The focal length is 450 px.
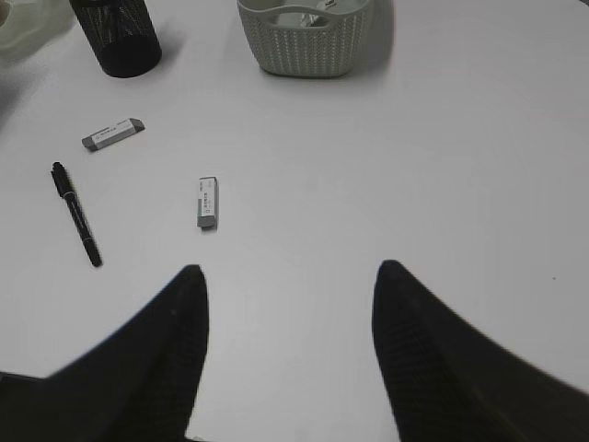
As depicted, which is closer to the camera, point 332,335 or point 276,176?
point 332,335

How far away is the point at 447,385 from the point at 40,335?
14.90 inches

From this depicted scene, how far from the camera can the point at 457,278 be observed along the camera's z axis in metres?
0.37

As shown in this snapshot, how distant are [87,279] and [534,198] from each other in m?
0.40

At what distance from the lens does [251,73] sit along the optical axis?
21.31 inches

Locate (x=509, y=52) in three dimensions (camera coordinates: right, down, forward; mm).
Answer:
(248, -176, 531)

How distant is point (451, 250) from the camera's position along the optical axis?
384 mm

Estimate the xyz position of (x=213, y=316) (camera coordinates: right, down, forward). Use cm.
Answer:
(-6.6, 9.0, 36.3)

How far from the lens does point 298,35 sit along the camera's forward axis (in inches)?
18.52

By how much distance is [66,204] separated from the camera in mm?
440

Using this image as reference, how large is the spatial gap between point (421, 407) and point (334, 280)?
0.29 metres

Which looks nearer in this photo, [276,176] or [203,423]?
[203,423]

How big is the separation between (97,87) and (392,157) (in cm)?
35.9

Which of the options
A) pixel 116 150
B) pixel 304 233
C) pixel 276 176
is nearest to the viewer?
pixel 304 233

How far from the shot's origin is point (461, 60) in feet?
1.74

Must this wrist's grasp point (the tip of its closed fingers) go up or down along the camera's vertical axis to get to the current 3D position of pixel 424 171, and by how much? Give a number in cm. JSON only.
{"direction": "up", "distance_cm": 5.6}

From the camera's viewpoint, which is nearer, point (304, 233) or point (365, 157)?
point (304, 233)

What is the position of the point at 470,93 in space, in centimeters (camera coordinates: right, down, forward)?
(19.0, -12.0, 49.6)

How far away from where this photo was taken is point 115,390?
67 millimetres

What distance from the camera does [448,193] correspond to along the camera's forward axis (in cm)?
42.0

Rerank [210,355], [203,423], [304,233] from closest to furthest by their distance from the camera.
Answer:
[203,423] < [210,355] < [304,233]

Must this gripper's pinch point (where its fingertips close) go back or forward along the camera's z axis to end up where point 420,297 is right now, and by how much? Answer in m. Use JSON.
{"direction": "back", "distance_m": 0.023}

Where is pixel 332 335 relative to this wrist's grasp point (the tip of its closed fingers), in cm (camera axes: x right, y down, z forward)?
(2.9, 7.6, 22.7)

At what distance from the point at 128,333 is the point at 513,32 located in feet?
1.97

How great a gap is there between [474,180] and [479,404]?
0.39m

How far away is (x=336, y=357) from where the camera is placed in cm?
33.8

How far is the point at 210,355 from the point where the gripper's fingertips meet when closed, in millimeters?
250
